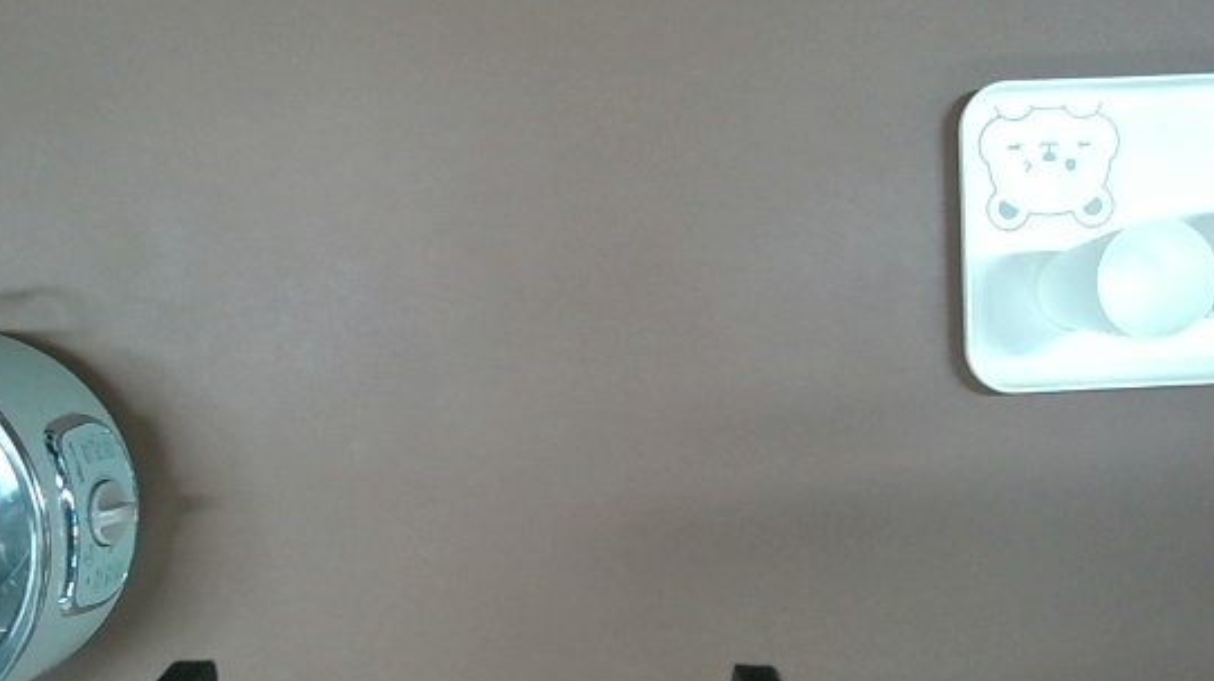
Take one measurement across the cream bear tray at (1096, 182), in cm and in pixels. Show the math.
Physical span: about 22.0 cm
Edge pixels: (1097, 79), (1105, 386)
Span in pixels = sqrt((1105 - 1097)^2 + (386 - 79)^2) = 307 px
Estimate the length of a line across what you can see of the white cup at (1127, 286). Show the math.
Physical span: about 6.7 cm
Edge pixels: (1127, 229), (1127, 334)
Span in pixels = 334 - 229 = 105 px
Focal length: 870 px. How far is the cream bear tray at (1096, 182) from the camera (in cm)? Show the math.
Distance from the camera = focal length * physical span / span in pixels = 870 * 22.0 / 307 = 62.3 cm
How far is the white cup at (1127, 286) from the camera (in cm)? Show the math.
Distance from the camera = focal length * physical span / span in pixels = 870 * 6.7 / 105 = 55.5 cm
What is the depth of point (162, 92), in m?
0.612
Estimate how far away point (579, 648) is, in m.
0.629
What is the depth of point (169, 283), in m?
0.616
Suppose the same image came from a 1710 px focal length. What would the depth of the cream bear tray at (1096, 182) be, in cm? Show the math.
Distance from the camera = focal length * physical span / span in pixels = 1710 * 22.0 / 307 = 122.5 cm
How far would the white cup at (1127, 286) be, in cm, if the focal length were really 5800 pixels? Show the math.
Distance from the camera = focal length * physical span / span in pixels = 5800 * 6.7 / 105 = 370.1 cm
